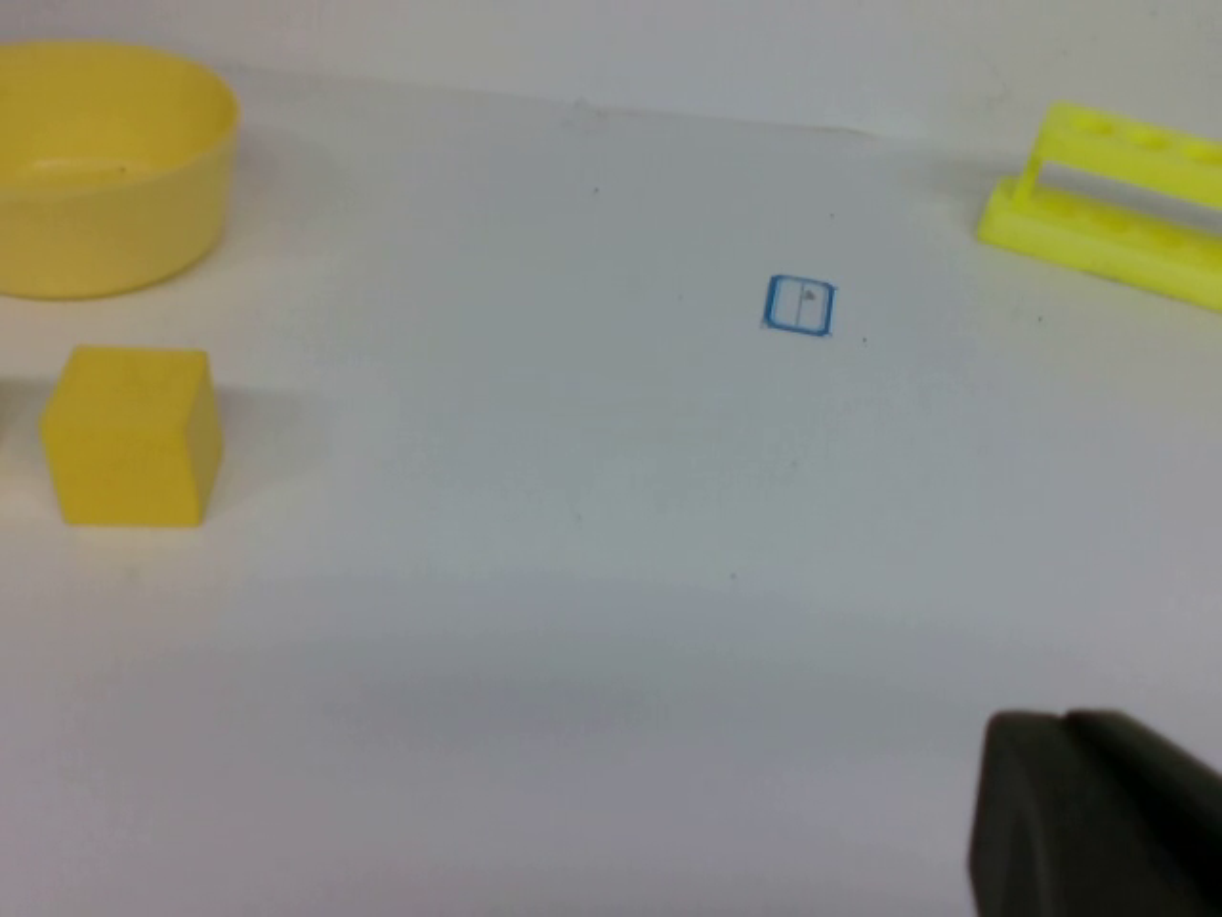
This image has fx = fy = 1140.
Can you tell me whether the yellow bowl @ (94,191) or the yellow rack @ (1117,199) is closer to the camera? Of the yellow bowl @ (94,191) and the yellow rack @ (1117,199), the shallower in depth is the yellow bowl.
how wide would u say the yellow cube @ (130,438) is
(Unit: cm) For the yellow cube @ (130,438), the width is 5.1 cm.
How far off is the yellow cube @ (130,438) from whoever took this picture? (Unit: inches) The yellow cube @ (130,438) has a depth from the camera of 12.1 in.
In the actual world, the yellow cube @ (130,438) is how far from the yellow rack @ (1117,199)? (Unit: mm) The segment joining the yellow cube @ (130,438) and the yellow rack @ (1117,199) has a length of 431 mm.
